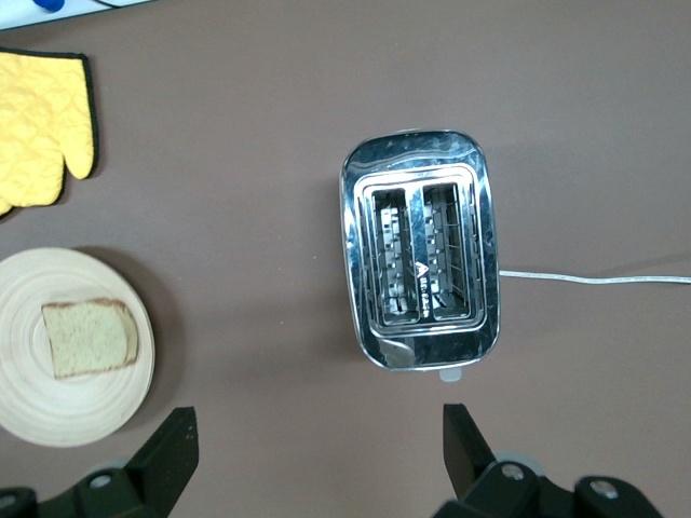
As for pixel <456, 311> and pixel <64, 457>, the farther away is pixel <64, 457>.
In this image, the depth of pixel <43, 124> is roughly 615 mm.
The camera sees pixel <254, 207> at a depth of 619 mm.
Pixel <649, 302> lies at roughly 586 mm from the camera.
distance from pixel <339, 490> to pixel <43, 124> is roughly 713 mm
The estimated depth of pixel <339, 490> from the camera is 647 mm.
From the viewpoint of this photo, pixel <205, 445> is 659 mm away.
